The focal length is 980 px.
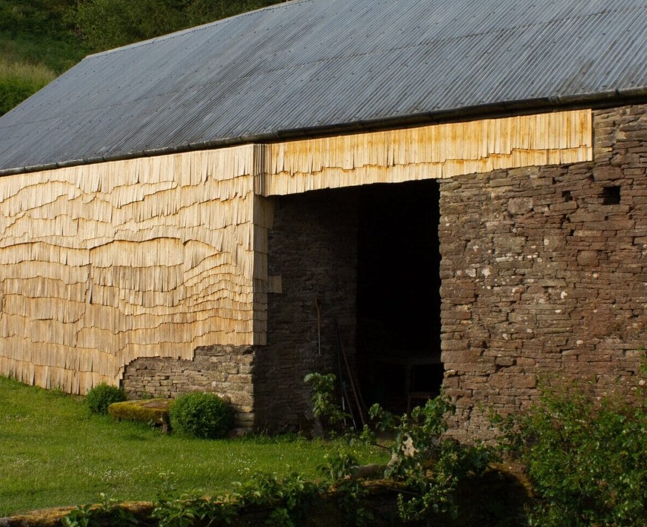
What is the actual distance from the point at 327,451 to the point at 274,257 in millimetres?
2598

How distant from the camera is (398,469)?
30.6 ft

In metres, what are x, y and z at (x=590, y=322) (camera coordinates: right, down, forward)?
(2.66, 0.59, 9.89)

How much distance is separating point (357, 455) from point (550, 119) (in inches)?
178

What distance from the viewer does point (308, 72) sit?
1392cm

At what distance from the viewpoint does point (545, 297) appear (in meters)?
10.2

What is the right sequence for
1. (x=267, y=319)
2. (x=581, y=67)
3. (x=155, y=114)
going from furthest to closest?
(x=155, y=114)
(x=267, y=319)
(x=581, y=67)

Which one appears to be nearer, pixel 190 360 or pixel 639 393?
pixel 639 393

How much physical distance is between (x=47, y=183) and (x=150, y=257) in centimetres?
282

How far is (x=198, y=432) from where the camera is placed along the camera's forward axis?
12.6 m

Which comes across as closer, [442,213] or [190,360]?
[442,213]

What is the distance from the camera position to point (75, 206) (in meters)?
15.0

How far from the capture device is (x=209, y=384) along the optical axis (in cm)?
1303

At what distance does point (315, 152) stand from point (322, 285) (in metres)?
2.07

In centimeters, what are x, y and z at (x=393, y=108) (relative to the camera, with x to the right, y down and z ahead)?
(82, -181, 1149)

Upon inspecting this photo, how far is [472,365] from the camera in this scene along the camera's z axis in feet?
34.9

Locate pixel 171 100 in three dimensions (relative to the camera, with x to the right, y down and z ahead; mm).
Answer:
(-2416, -2593, 15471)

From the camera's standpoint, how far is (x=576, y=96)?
9.92 metres

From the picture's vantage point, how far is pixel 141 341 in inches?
551

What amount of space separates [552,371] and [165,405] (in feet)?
18.1

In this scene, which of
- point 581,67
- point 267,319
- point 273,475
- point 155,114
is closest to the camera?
point 273,475

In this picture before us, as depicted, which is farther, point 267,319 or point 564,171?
point 267,319

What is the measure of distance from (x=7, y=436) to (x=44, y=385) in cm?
335
